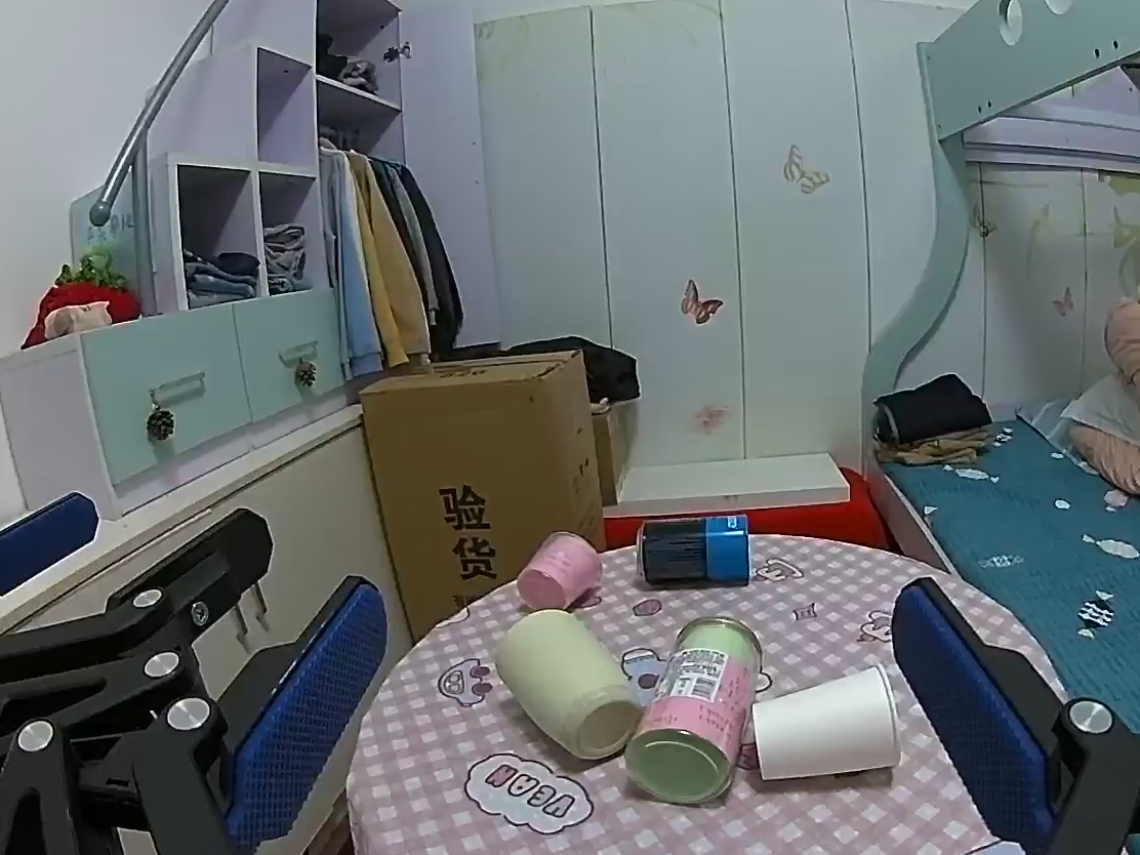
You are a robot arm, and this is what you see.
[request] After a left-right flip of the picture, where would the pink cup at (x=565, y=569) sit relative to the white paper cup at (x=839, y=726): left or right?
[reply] Right
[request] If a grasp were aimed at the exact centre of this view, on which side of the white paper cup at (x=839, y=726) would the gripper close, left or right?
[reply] Left
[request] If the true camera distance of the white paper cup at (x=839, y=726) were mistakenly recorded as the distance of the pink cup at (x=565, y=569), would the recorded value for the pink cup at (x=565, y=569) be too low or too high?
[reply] Too low
